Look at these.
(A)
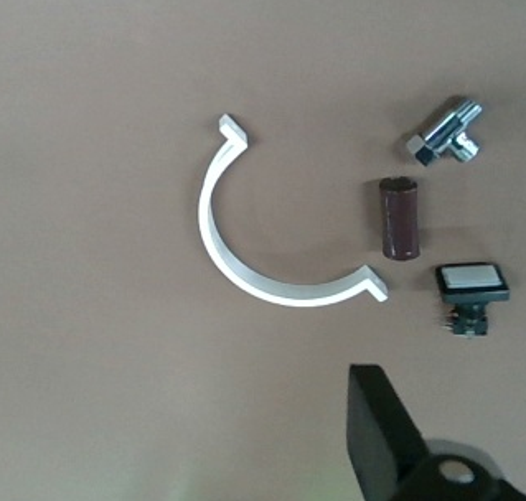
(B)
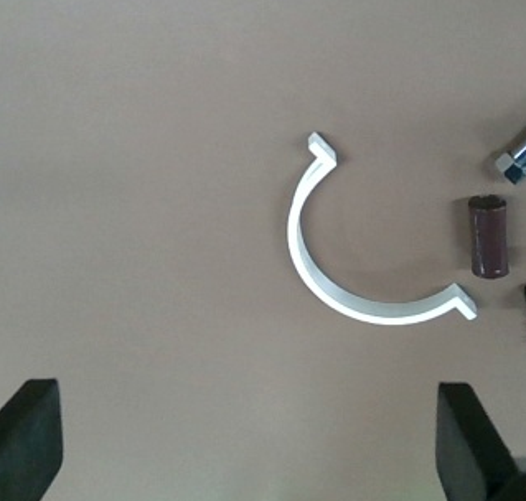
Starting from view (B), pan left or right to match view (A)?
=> right
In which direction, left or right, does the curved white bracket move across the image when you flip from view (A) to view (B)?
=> right
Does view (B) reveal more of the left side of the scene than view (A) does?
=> yes
